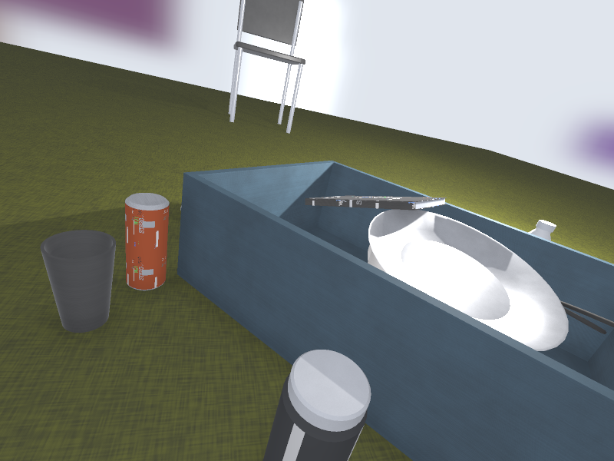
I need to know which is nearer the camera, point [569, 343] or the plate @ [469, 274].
The nearer one is the plate @ [469, 274].

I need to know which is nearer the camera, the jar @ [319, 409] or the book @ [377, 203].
The nearer one is the jar.

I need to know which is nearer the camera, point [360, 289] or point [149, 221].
The nearer one is point [360, 289].

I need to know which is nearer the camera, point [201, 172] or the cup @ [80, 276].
The nearer one is the cup @ [80, 276].

